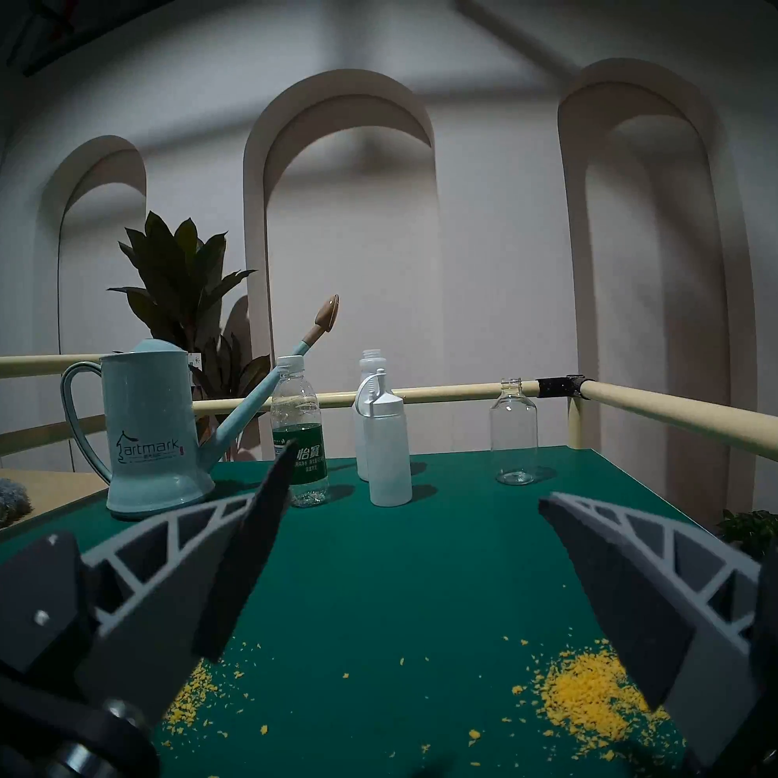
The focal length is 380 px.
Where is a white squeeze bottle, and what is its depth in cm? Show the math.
Position in the image: (387, 449)
Endpoints: (365, 440), (407, 434)
Size in the image = √((407 - 365)² + (440 - 434)²) = 42 px
Real size ≈ 5.0 cm
Depth = focal length · real size / size in the image = 380 · 5.0 / 42 = 45.2 cm
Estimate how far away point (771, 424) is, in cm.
20.3
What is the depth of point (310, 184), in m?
1.660
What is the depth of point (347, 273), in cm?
167.9
